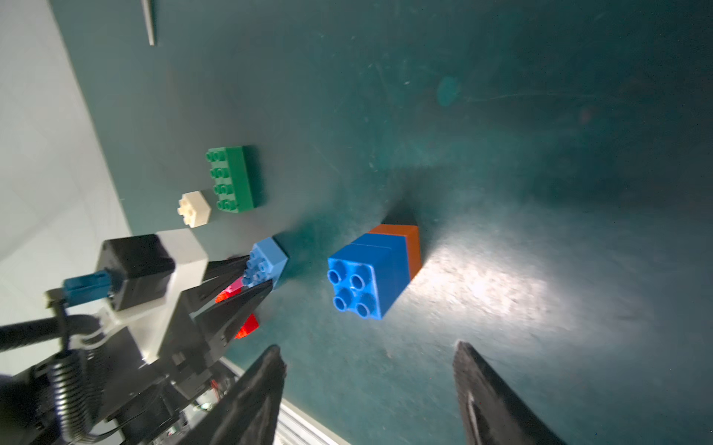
In a horizontally flipped copy of this photo, which side would the short blue brick near (x=268, y=258) be on compared with the orange brick near (x=384, y=229), left or right?
Right

Between the claim that the short blue brick near (x=268, y=258) is further left than the orange brick near (x=384, y=229) and the claim that the orange brick near (x=384, y=229) is further left than the short blue brick near (x=268, y=258), which is correct, the second claim or the first claim?
The first claim

